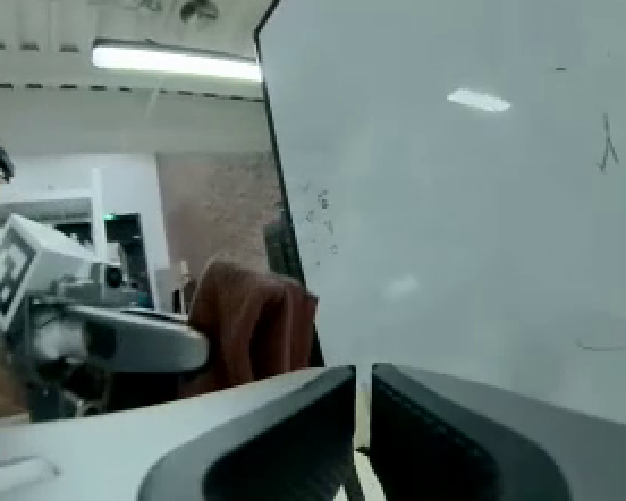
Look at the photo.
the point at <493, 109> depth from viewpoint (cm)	31
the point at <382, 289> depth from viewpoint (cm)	49
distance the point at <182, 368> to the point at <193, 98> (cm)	300
